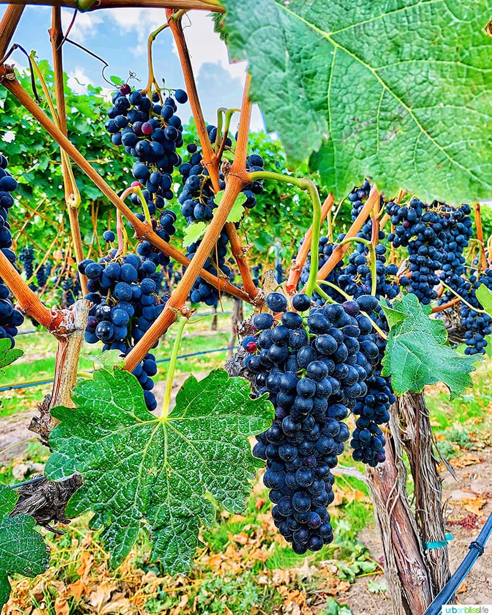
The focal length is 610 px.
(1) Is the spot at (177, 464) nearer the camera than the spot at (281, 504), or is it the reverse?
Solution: The spot at (177, 464) is nearer the lens.
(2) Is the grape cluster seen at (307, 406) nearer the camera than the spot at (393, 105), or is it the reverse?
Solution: The spot at (393, 105) is nearer the lens.
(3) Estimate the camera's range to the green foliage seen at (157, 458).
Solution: Roughly 37.3 cm.
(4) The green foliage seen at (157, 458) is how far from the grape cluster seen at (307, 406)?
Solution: I get 10.2 cm.
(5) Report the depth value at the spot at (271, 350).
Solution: 40.9 cm.
